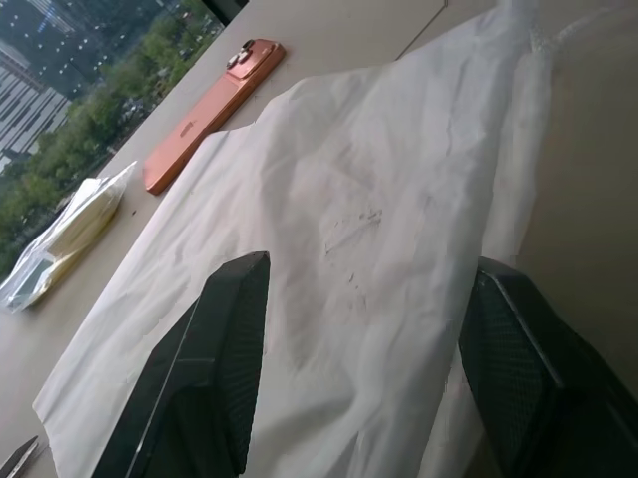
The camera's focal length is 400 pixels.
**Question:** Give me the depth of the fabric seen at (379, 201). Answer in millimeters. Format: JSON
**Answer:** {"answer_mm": 141}

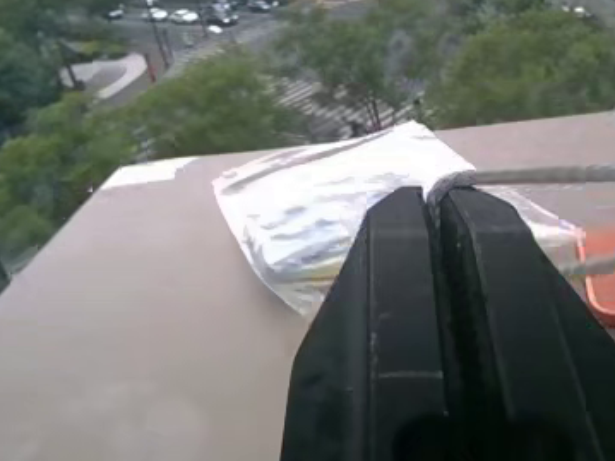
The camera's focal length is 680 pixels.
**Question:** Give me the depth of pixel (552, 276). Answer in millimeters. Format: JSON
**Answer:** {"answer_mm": 73}

